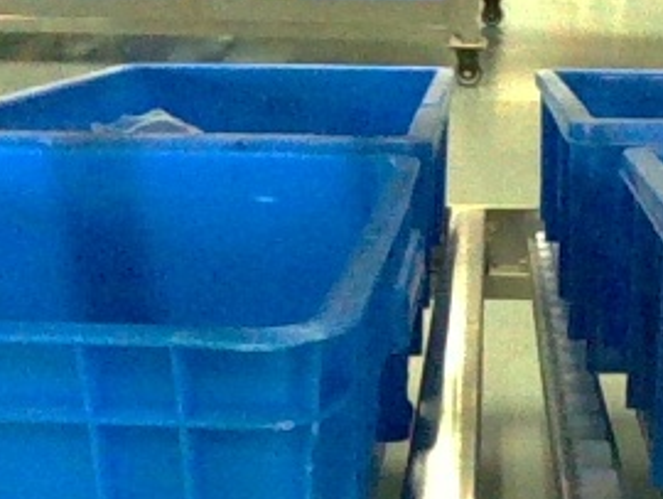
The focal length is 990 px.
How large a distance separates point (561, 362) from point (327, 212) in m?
0.203

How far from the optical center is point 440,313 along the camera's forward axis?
0.752 metres

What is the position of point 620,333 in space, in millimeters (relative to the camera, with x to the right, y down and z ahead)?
(188, 54, 625)

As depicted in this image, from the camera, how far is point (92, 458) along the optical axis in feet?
1.006

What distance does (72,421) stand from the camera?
301 mm

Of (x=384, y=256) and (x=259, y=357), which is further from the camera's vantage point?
(x=384, y=256)

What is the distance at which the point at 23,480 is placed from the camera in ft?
1.028

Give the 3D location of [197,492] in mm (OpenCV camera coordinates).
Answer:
(-41, 76, 306)

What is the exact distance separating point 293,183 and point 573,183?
185 millimetres

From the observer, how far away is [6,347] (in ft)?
0.981

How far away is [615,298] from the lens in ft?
2.070

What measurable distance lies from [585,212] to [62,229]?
333 mm

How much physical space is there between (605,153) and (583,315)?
12.0 centimetres

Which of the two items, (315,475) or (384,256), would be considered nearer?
(315,475)

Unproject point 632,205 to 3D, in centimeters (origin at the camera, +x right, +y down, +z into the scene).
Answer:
(18.3, -2.8, 59.0)

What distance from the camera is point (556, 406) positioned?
0.624 metres

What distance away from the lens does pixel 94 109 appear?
3.203 ft

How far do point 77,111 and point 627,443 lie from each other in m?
0.587

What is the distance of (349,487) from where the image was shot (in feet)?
1.094

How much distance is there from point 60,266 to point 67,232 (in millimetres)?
24
